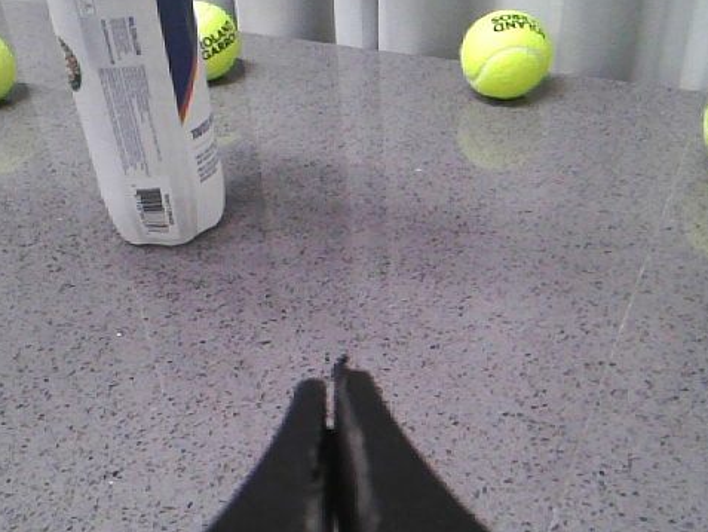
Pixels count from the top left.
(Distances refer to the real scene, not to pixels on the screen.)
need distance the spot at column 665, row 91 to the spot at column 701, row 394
I'd say 33.5 cm.
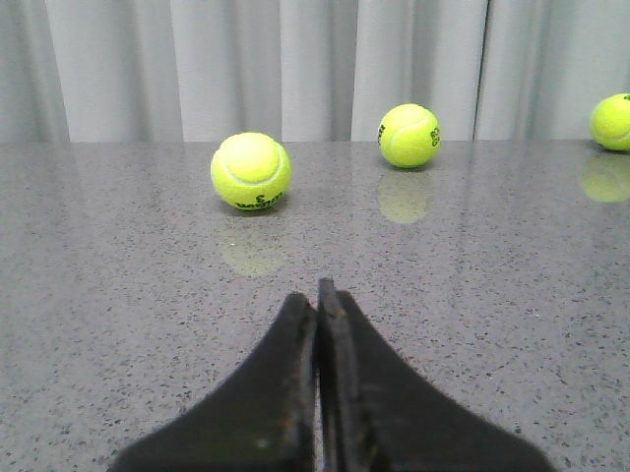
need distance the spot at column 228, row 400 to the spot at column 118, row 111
I'd say 66.5 cm.
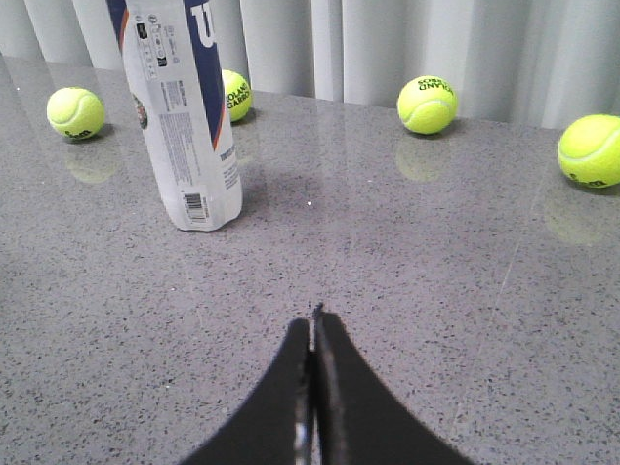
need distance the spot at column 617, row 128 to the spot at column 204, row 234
I'd say 38.1 cm.
